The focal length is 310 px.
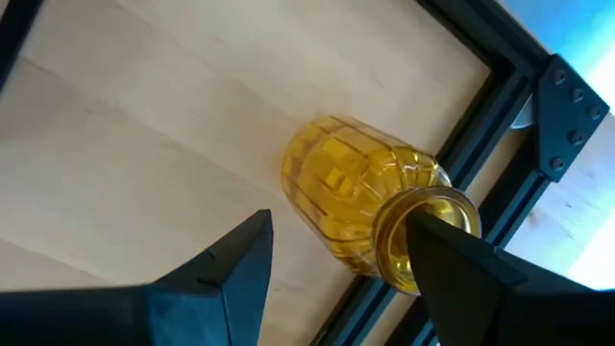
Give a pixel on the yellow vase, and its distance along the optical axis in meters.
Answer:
[370, 209], 0.106 meters

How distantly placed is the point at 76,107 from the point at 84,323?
16.8 centimetres

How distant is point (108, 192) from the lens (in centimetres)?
17.5

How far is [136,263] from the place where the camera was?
0.187 metres

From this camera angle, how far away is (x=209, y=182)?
18.5cm

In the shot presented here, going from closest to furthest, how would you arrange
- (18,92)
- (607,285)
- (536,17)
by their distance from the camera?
(18,92) < (536,17) < (607,285)

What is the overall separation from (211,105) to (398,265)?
0.438ft

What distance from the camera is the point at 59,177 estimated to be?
16.9 centimetres

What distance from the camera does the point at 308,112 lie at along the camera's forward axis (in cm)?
19.0

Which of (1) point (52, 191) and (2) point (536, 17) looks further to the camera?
(2) point (536, 17)

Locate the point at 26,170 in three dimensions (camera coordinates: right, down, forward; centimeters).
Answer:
(-14.9, -0.1, 16.5)

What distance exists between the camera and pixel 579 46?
217mm

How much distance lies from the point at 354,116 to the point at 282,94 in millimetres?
47

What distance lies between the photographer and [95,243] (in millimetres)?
179

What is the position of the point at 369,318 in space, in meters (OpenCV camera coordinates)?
(0.044, 0.102, 0.215)

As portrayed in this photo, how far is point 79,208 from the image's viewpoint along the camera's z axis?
0.174 meters

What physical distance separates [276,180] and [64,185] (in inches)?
4.60

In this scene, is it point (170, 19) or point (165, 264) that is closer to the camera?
point (170, 19)
